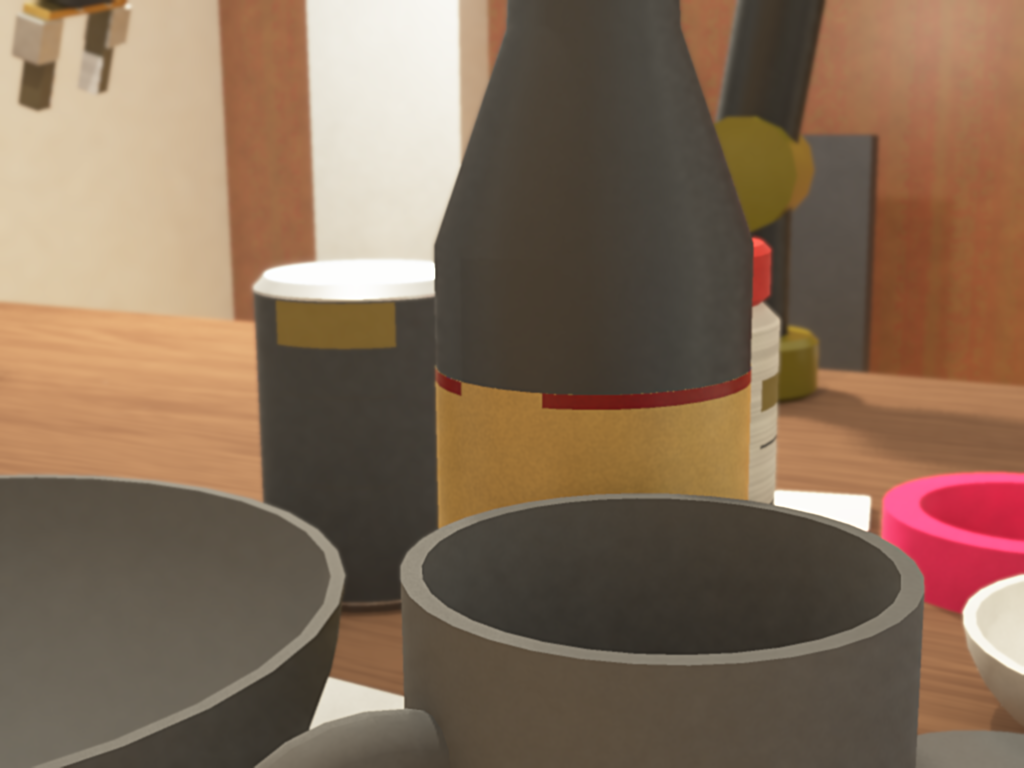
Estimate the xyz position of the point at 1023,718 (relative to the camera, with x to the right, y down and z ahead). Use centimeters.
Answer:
(12.5, 8.1, 33.8)

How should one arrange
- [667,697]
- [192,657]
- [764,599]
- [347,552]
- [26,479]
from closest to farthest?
[667,697] < [764,599] < [192,657] < [26,479] < [347,552]

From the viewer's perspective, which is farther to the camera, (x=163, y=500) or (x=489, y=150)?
(x=163, y=500)

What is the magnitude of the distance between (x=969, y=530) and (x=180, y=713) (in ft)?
1.24

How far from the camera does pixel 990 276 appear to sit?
138.93 inches

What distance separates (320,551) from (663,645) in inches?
3.99

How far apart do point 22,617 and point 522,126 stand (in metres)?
0.21

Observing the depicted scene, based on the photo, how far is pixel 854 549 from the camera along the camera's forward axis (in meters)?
0.21

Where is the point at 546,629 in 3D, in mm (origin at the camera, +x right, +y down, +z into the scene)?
(6, 41, 229)

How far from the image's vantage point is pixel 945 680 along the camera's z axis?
0.40m

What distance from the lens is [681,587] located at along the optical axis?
23.1 centimetres

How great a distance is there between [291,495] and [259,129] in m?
3.94

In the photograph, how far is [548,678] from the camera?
0.17m

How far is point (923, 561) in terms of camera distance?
0.47 meters

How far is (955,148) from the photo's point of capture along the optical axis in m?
3.50

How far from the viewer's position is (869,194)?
2777mm

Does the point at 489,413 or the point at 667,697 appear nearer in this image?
the point at 667,697
